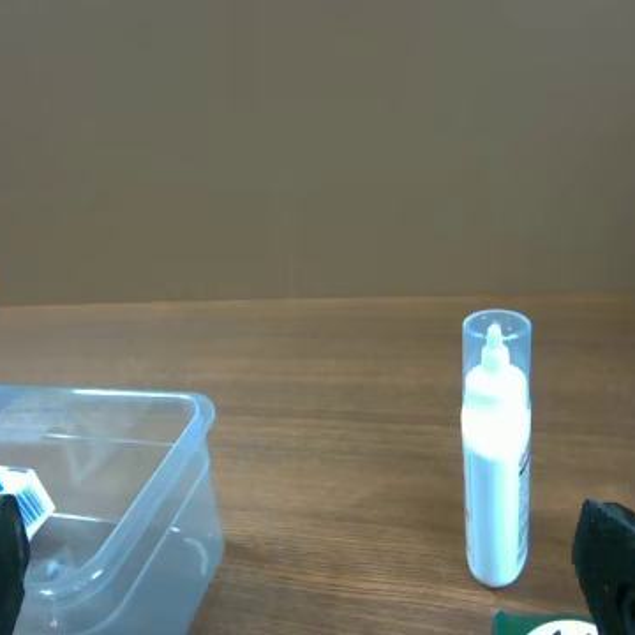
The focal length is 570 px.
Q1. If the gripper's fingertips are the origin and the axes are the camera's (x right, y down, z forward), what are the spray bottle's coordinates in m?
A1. 0.078, -0.029, 0.154

